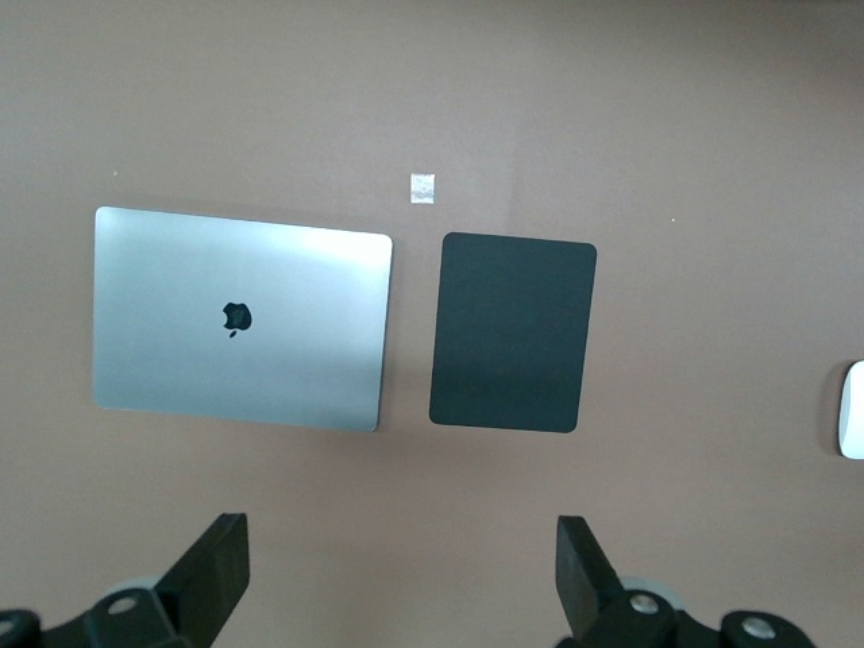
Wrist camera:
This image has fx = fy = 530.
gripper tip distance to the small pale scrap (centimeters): 43
